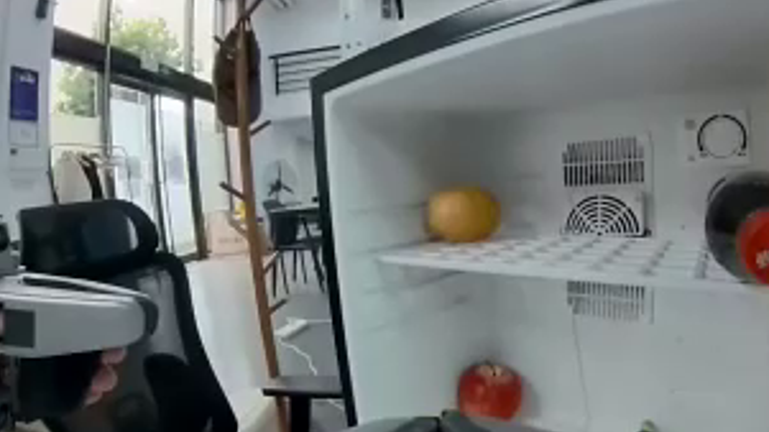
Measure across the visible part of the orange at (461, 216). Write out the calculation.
Actual span ≈ 7.7 cm
Edge pixels: (425, 216), (499, 216)
Span in pixels = 499 - 425 = 74 px
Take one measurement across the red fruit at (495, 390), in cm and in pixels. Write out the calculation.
Actual span ≈ 8.6 cm
Edge pixels: (457, 387), (526, 394)
Span in pixels = √((526 - 457)² + (394 - 387)²) = 69 px
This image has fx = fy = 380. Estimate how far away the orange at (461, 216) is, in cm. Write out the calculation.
Distance from the camera = focal length × actual span / span in pixels = 380 × 7.7 / 74 = 39.5 cm
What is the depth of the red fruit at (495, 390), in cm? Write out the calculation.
Distance from the camera = focal length × actual span / span in pixels = 380 × 8.6 / 69 = 47.4 cm
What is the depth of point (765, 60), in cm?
21.3
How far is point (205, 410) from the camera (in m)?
0.823
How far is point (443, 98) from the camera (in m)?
0.355
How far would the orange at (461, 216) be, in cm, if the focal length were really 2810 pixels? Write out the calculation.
Distance from the camera = focal length × actual span / span in pixels = 2810 × 7.7 / 74 = 292.4 cm
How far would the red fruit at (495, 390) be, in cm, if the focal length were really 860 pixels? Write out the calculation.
Distance from the camera = focal length × actual span / span in pixels = 860 × 8.6 / 69 = 107.2 cm
